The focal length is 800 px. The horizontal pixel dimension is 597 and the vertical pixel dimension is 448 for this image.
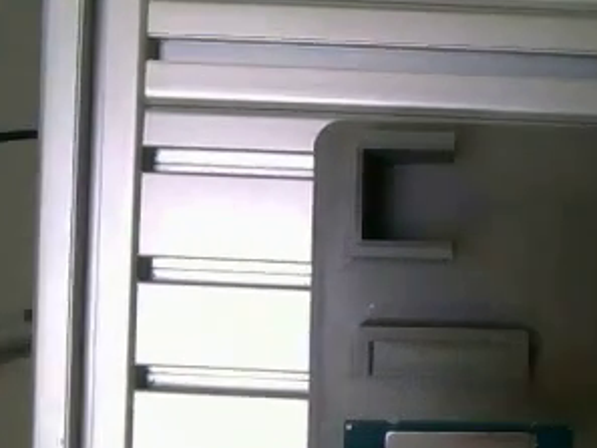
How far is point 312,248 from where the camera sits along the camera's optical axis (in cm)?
28.1

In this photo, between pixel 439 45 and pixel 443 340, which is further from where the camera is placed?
pixel 439 45

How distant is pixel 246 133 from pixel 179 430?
111 mm

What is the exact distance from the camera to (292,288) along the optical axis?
0.945 ft

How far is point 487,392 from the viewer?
270 mm

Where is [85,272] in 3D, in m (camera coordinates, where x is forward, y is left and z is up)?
(0.301, 0.077, -0.018)

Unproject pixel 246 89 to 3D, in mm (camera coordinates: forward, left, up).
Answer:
(293, 18, 48)

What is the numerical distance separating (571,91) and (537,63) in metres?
0.016

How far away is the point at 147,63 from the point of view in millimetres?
298

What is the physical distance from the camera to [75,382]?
0.297 m

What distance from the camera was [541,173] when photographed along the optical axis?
271 millimetres

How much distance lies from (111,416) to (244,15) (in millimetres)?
153

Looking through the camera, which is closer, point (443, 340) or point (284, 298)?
point (443, 340)

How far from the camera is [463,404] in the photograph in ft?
0.889

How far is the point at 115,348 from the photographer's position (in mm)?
296

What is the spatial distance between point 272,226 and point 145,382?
0.074 metres

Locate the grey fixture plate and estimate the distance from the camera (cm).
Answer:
[595,330], 26.6 cm
